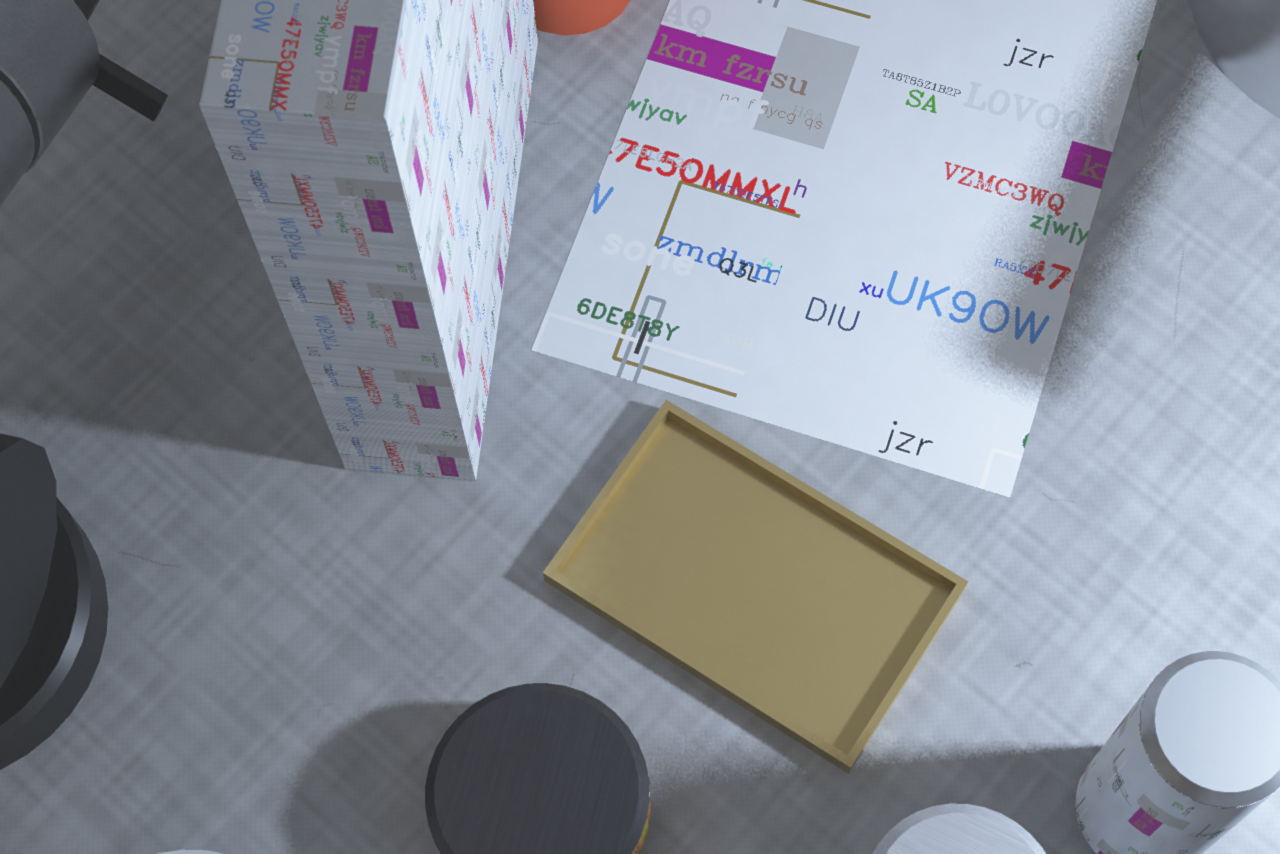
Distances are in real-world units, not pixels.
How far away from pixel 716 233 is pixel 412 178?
0.920 ft

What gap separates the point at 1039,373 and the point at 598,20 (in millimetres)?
254

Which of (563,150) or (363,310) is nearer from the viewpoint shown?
(363,310)

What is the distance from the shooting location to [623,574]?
0.865 meters

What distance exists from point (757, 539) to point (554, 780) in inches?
5.38

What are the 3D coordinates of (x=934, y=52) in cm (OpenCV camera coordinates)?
(13.3, -16.9, 95.9)

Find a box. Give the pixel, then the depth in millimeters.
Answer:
[381, 202], 662 millimeters

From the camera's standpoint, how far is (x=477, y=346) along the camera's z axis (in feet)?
2.795

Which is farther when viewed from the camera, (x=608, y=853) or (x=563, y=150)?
(x=563, y=150)

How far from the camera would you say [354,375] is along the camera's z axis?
0.793 meters

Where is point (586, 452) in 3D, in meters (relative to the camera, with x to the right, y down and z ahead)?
(-0.022, 0.011, 0.889)

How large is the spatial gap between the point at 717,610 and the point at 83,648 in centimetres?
25.0

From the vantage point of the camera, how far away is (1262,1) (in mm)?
893

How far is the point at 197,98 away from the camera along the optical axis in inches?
37.68

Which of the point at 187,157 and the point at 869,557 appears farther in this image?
the point at 187,157

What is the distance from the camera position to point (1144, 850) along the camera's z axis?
2.546 feet

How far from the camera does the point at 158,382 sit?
904mm

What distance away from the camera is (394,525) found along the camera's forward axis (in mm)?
878
